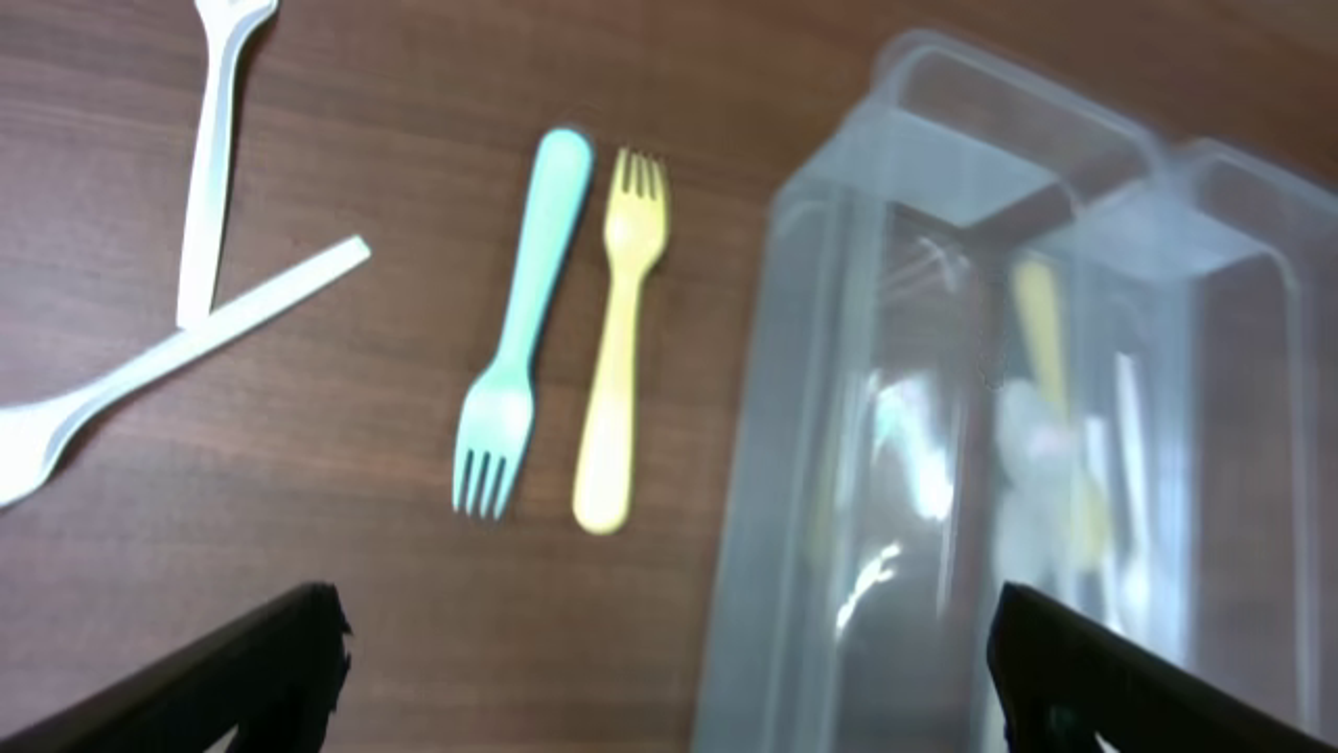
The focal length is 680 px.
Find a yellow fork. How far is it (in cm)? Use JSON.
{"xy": [638, 191], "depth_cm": 29.2}
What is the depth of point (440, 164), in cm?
26.8
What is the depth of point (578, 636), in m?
0.258
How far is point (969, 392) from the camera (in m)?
0.336
